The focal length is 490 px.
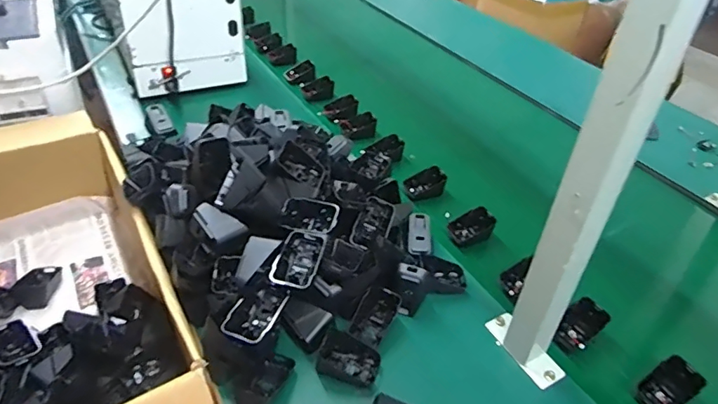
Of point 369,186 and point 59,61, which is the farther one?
point 59,61

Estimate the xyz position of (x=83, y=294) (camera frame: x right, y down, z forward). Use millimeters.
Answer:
(-405, 135, 779)

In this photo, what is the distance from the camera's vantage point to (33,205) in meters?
0.833

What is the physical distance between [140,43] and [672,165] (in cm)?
110.0

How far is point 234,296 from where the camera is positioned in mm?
560

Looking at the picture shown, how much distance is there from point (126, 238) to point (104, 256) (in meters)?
0.042

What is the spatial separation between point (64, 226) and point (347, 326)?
56.1 cm

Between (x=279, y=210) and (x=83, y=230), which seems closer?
(x=279, y=210)

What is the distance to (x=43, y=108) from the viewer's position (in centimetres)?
99.8

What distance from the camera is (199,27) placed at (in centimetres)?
99.3

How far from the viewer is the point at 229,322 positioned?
1.741 ft

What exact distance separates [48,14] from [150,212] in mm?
573

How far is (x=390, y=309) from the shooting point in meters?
0.621

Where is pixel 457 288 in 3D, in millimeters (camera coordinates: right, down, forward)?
(134, 115, 655)

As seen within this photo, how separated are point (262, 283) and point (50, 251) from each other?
47.2 cm

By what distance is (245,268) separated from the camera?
547 millimetres

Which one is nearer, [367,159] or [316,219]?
[316,219]

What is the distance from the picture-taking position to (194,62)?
103.1 centimetres

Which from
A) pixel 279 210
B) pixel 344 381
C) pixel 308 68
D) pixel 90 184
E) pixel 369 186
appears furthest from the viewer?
pixel 308 68

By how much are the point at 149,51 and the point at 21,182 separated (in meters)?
0.330

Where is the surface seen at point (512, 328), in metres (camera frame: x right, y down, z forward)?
(0.179, 0.146, 0.565)

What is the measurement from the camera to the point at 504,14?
2360mm

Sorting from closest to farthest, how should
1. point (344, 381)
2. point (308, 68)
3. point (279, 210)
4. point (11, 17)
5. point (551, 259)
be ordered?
point (551, 259) < point (344, 381) < point (279, 210) < point (11, 17) < point (308, 68)
